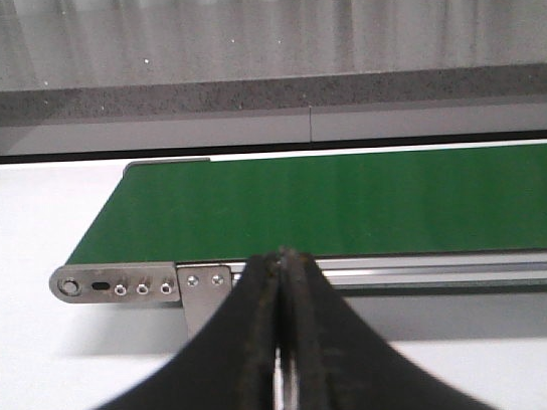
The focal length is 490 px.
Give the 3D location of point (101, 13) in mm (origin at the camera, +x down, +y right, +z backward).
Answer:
(-425, -383, -1079)

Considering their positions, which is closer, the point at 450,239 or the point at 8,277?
the point at 450,239

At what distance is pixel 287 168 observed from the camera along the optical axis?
1.393ft

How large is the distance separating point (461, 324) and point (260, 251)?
15.0 cm

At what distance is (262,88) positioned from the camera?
0.57 meters

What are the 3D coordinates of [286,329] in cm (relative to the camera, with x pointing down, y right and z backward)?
(2.6, 0.3, -10.4)

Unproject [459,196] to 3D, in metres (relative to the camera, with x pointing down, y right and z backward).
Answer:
(-0.006, 0.136, -0.363)

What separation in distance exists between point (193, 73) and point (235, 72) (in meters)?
0.05

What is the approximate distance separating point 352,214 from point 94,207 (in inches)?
11.89

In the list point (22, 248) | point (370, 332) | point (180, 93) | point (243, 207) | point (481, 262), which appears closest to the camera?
point (370, 332)

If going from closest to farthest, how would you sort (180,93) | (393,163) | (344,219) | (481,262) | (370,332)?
(370,332) → (481,262) → (344,219) → (393,163) → (180,93)

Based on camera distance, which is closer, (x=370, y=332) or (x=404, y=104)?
(x=370, y=332)

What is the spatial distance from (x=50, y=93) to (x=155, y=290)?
37.8 cm

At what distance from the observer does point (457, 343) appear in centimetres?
33.5

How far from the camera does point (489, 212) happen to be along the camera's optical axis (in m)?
0.34

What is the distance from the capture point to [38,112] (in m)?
0.60

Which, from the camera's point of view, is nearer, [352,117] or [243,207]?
[243,207]

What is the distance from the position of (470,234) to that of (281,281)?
0.804ft

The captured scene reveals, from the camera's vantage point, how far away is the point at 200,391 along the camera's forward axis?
0.216ft

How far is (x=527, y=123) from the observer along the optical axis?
0.60m

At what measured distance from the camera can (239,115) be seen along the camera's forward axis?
598 mm

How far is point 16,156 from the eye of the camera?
644 millimetres

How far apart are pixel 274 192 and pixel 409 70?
270 mm
